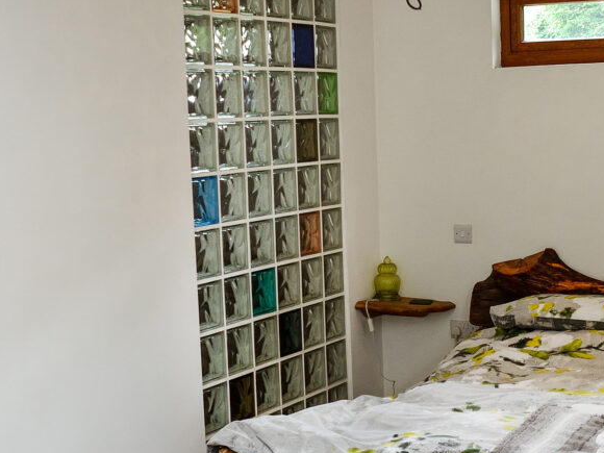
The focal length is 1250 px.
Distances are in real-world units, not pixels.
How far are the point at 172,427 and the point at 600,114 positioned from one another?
2.30 meters

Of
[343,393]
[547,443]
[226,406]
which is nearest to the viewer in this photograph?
[547,443]

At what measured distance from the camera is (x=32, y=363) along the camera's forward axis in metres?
3.76

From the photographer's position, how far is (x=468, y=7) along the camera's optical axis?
5.55m

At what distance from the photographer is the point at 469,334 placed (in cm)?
567

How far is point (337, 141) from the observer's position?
5.42m

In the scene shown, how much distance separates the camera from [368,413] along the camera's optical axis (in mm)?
3858

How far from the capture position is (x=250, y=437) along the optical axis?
3623 millimetres

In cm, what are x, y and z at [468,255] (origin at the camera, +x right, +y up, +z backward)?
(76, -13, -567)

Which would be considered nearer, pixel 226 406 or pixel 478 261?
pixel 226 406

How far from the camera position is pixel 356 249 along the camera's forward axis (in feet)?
18.3

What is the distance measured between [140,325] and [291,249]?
995 millimetres

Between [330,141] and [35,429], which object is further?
[330,141]

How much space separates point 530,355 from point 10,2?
231 cm

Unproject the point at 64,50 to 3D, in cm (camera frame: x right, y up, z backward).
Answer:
(-73, 54, -390)

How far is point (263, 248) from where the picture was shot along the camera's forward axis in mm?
4843

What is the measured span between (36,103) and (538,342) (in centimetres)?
220

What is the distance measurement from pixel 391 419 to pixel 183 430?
939 millimetres

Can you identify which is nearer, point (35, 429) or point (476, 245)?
point (35, 429)

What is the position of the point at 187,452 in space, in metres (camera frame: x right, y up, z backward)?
(-0.41, -0.81, -4.44)

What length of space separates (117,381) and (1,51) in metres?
1.13

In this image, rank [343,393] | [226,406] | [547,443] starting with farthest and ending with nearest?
[343,393], [226,406], [547,443]

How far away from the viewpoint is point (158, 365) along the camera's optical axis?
4.29m
